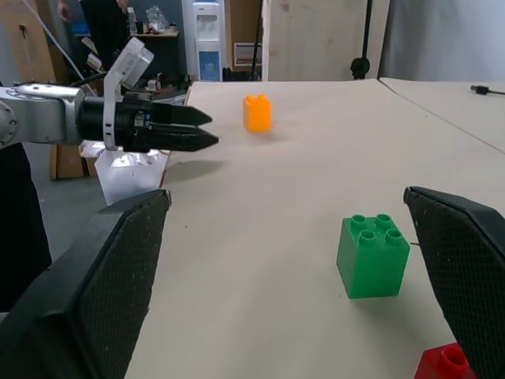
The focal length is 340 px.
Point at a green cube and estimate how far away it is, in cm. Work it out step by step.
Location: (373, 256)
Opposite edges: (373, 216), (373, 297)
Size in pixels = 297 - 216 = 81 px
True size ≈ 5.0 cm
Depth = focal length × true size / size in pixels = 340 × 5.0 / 81 = 21.0 cm
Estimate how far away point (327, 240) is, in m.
0.259
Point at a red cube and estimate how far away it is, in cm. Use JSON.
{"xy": [446, 366], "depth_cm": 12.7}
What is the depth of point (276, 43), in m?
1.260
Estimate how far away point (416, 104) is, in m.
0.612
